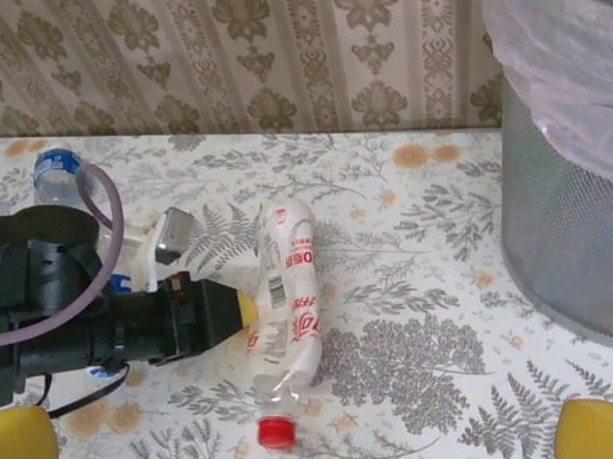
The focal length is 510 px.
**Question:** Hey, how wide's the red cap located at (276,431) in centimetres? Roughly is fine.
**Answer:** 3 cm.

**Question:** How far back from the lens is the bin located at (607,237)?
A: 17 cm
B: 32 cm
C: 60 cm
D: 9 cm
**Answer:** B

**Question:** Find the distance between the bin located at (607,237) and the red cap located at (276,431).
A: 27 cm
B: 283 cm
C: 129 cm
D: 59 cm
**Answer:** A

